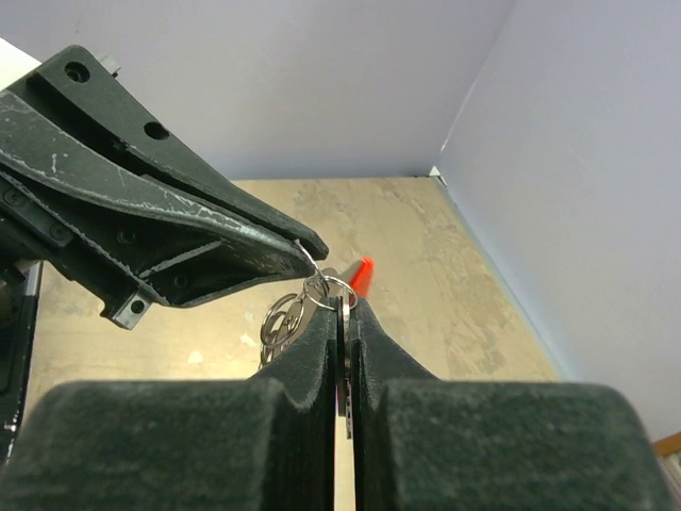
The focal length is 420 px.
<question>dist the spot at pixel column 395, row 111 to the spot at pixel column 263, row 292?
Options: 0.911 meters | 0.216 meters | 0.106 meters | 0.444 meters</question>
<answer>0.444 meters</answer>
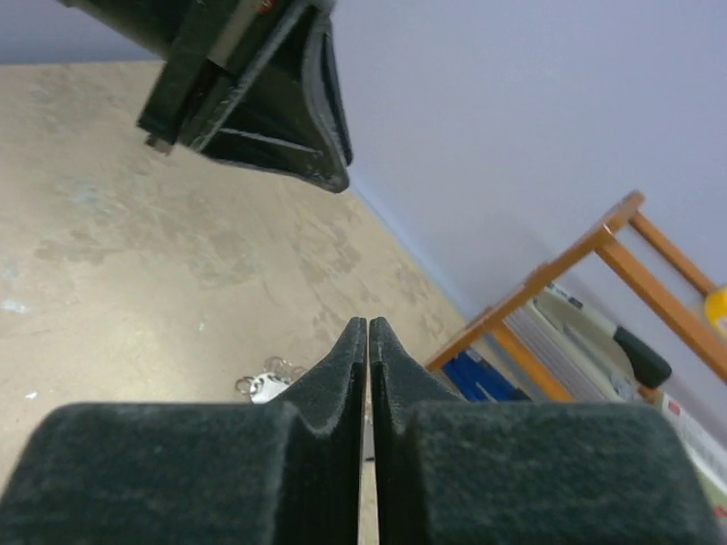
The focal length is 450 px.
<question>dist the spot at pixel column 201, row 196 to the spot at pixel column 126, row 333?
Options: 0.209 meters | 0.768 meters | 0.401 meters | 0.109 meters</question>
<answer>0.209 meters</answer>
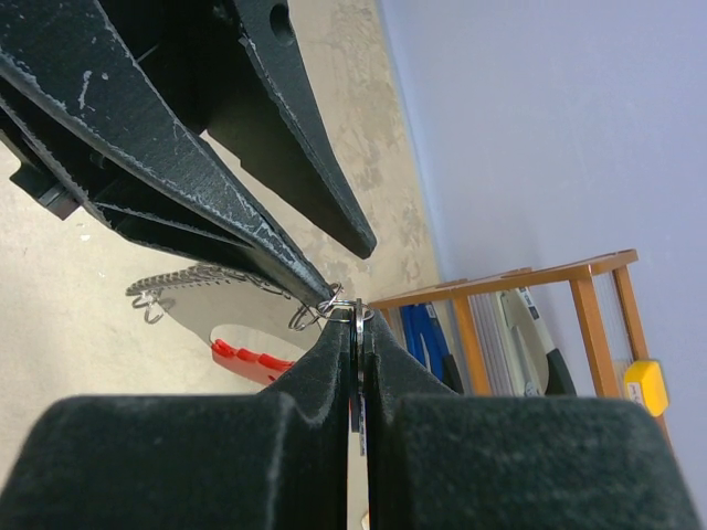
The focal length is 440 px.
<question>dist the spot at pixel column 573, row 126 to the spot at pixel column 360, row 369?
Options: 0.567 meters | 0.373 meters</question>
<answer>0.567 meters</answer>
